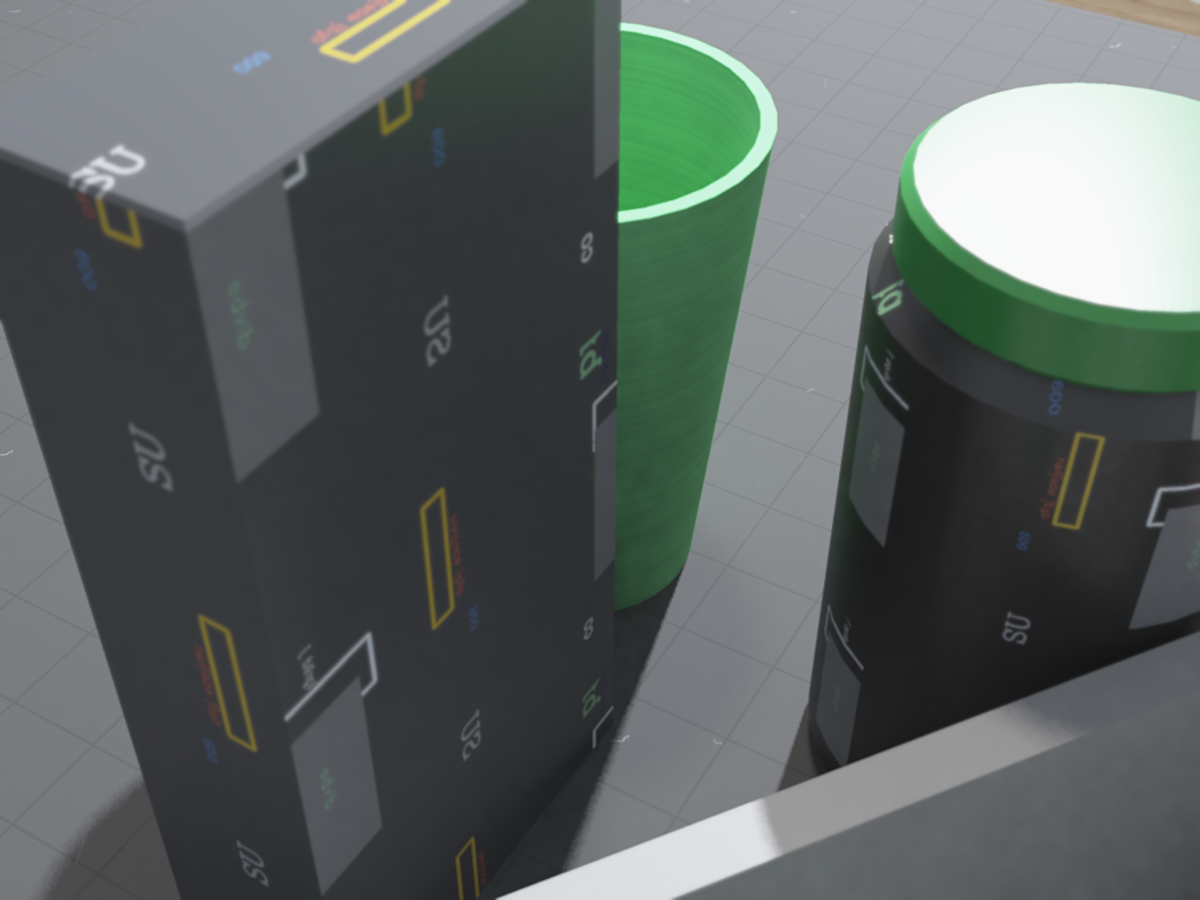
Question: Could you tell me how far apart the jar at [1018, 417] and the point at [974, 412] really are? Use a full sentence.
Answer: Going straight from the jar at [1018, 417] to the point at [974, 412] covers 0.7 cm.

Question: Depth to the point at [845, 11], please. Use a full sentence.
Answer: In camera coordinates, the point at [845, 11] has a depth of 59.3 cm.

Question: Please determine whether the point at [681, 857] is closer to the camera than the point at [0, 354]. Write 1 for yes and 0 for no.
Answer: 1

Question: I'd like to know the distance between the point at [845, 11] and the point at [984, 347]. Use a full sentence.
Answer: The point at [984, 347] lies at a distance from the point at [845, 11] of about 38.7 cm.

Question: If you measured straight from the point at [681, 857] to the point at [0, 354] with a ruler, what would you get? Use a full sentence.
Answer: From the point at [681, 857] to the point at [0, 354] it is 28.7 cm.

